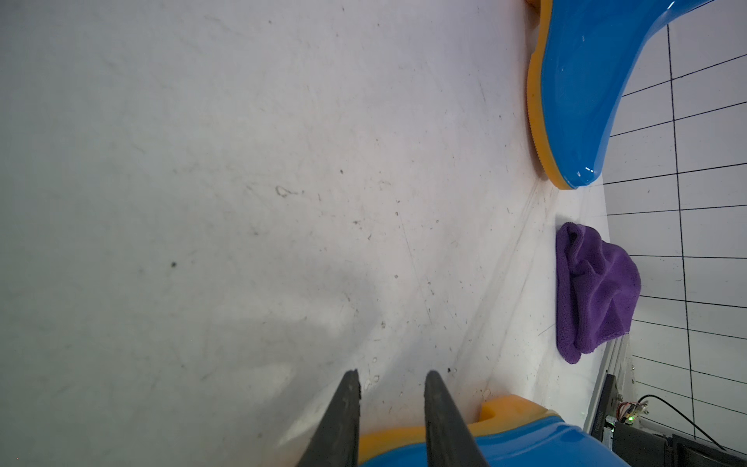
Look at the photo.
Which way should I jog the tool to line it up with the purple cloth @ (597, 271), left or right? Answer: right
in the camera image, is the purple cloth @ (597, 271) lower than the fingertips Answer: no
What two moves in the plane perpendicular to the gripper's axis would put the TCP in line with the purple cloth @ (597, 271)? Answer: 21.8 cm right / 6.4 cm down
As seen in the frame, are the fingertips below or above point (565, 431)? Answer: above
